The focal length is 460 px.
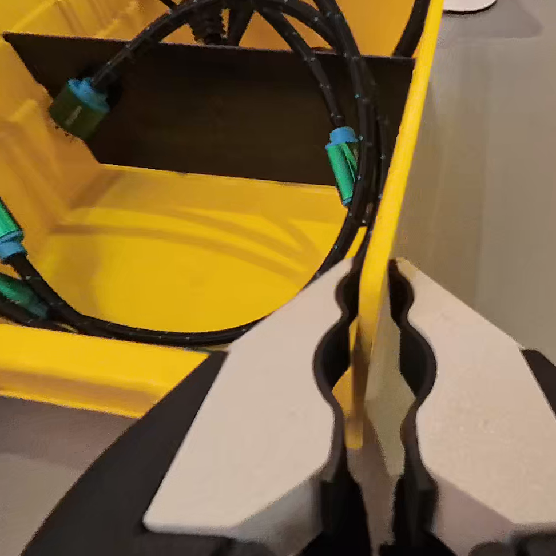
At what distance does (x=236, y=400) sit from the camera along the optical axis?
3.38 inches

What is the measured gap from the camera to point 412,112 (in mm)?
145

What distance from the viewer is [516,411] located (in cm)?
7.1

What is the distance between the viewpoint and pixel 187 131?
270mm

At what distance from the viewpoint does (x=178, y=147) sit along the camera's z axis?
0.28 m

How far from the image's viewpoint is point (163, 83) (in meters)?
0.25

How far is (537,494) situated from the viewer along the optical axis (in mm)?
58

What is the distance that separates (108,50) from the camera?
245 mm
